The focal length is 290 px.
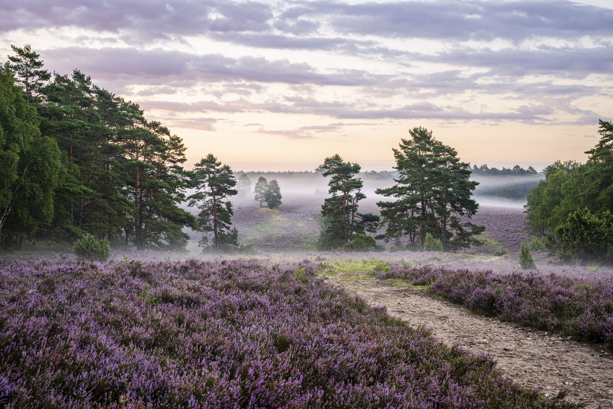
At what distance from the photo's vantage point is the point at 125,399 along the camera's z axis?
6.59 ft

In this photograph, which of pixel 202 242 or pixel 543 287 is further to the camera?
pixel 202 242

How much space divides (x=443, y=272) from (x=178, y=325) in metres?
9.90

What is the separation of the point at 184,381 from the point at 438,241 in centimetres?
3099

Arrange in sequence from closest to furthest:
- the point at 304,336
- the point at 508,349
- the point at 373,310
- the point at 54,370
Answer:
the point at 54,370 < the point at 304,336 < the point at 508,349 < the point at 373,310

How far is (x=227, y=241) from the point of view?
3844 centimetres

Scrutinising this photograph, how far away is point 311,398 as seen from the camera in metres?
2.49

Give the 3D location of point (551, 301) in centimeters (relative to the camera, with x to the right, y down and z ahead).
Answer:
(558, 220, 656)

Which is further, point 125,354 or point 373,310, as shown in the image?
point 373,310

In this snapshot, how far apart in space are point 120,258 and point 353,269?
14761mm

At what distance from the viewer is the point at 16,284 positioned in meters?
4.61

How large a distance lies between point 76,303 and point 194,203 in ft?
115

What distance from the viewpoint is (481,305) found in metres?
7.23

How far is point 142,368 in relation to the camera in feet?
8.16

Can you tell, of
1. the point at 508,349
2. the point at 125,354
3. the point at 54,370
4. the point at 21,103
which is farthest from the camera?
the point at 21,103

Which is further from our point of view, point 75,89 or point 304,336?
point 75,89

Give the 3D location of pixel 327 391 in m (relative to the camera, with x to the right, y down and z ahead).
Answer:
(0.20, 1.81, 2.78)

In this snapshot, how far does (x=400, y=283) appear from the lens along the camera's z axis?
36.8 ft

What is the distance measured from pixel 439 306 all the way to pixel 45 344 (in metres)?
8.23

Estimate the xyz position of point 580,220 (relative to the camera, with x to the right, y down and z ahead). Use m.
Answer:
(16.53, 0.99, 17.38)

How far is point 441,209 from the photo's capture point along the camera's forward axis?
35250mm

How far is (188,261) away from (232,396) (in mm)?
8059

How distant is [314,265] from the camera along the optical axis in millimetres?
14742
